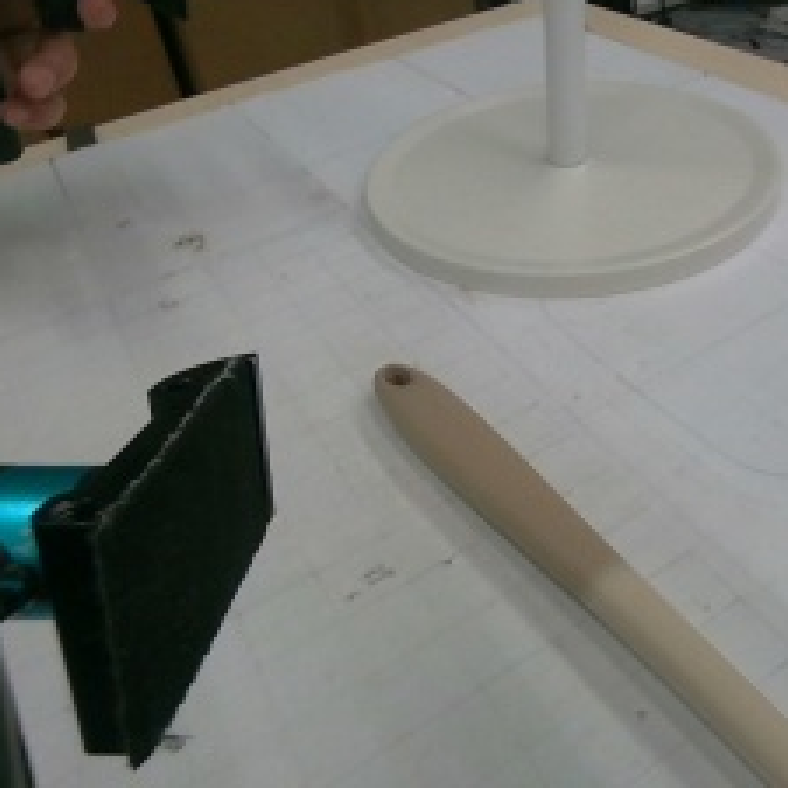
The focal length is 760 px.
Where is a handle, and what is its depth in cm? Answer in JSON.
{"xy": [467, 453], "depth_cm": 23.8}
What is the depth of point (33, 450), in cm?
28.1
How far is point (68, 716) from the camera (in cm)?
20.0
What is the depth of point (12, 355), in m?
0.330
